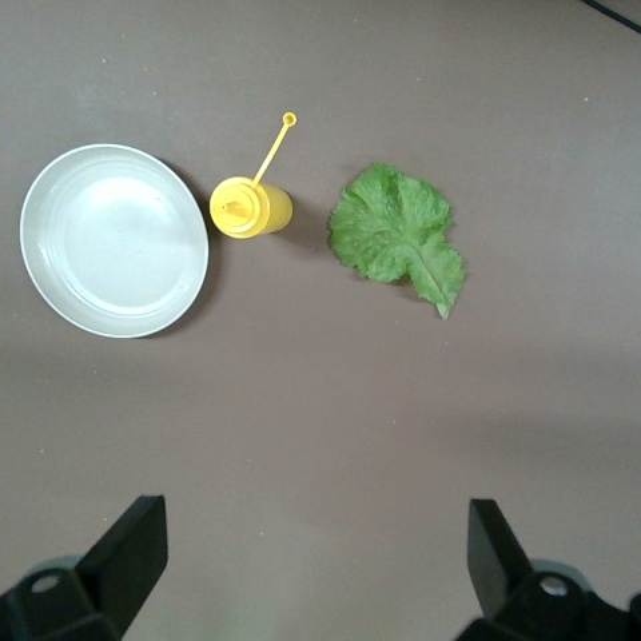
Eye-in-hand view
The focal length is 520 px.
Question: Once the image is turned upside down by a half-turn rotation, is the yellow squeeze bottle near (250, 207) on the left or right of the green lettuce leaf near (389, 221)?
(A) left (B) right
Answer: (B)

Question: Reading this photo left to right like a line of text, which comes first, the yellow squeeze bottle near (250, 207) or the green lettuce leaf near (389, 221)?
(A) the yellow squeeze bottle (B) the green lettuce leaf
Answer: (A)

